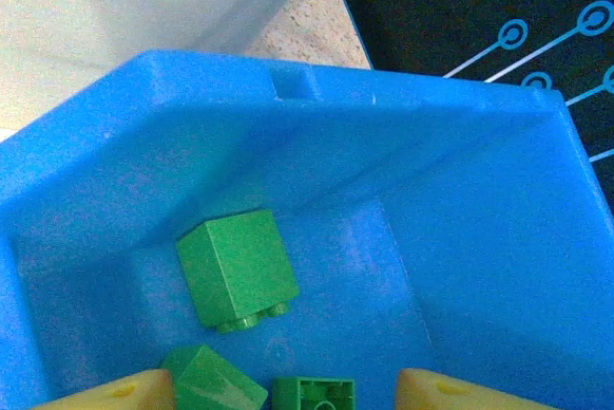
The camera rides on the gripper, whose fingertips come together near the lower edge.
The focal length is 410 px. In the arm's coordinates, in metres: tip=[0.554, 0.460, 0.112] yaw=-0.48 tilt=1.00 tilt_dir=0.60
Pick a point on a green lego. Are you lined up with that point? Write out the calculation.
Green lego: pixel (237, 269)
Going straight down, the gripper lands at: (181, 393)
Offset right in the picture ≈ 0.017 m
Offset up in the picture ≈ 0.044 m
Picture right, in the arm's axes = (cos(yaw), sin(yaw)) = (cos(-0.48), sin(-0.48)) = (0.887, -0.462)
Picture up, in the arm's axes = (-sin(yaw), cos(yaw)) = (0.462, 0.887)
Move = offset right * picture right + offset up * picture up = 0.017 * (0.887, -0.462) + 0.044 * (0.462, 0.887) = (0.035, 0.031) m
New position = tip + move = (0.554, 0.460) + (0.035, 0.031) = (0.589, 0.491) m
Length of the move = sqrt(0.035^2 + 0.031^2) = 0.047 m
Lined up (within 0.02 m)? 0.047 >= 0.02, so no
